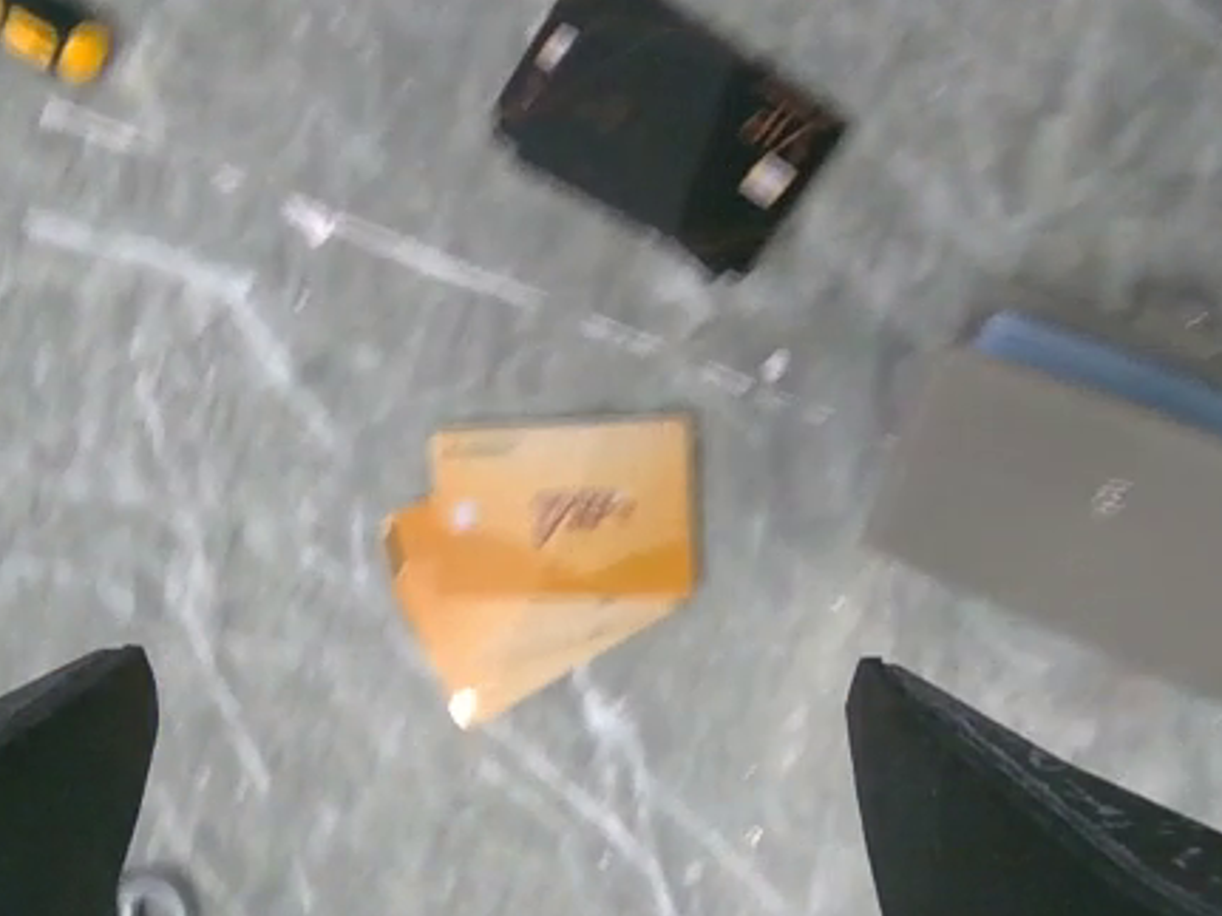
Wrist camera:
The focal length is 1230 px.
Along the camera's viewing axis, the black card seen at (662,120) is 36.3 cm out.
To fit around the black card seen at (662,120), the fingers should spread 5.8 cm.
